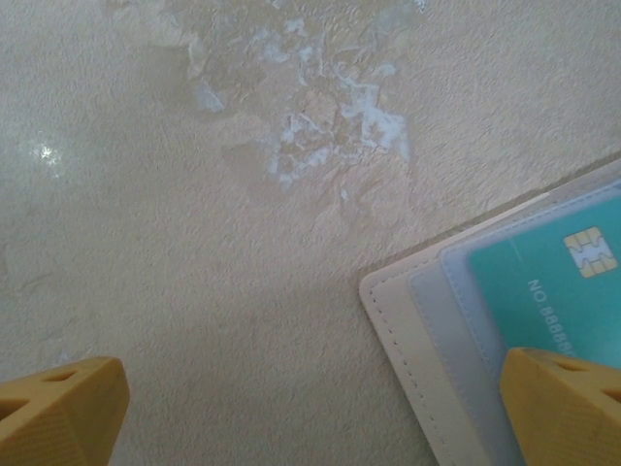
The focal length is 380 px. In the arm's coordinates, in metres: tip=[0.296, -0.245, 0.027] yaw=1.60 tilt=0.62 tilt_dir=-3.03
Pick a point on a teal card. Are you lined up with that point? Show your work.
Teal card: at (548, 281)
Where the gripper would land, going straight down: (312, 361)
Gap right in the image ~ 0.062 m
Gap up in the image ~ 0.021 m
Image right, in the arm's axes = (cos(yaw), sin(yaw)) = (cos(1.60), sin(1.60)) = (-0.029, 1.000)
Image up, in the arm's axes = (-sin(yaw), cos(yaw)) = (-1.000, -0.029)
Move = gap right * image right + gap up * image up = 0.062 * (-0.029, 1.000) + 0.021 * (-1.000, -0.029) = (-0.023, 0.061) m
Goal = tip + move = (0.296, -0.245) + (-0.023, 0.061) = (0.273, -0.184) m
Length of the move = sqrt((-0.023)**2 + 0.061**2) = 0.065 m
Lined up (within 0.02 m)? 0.065 >= 0.02, so no
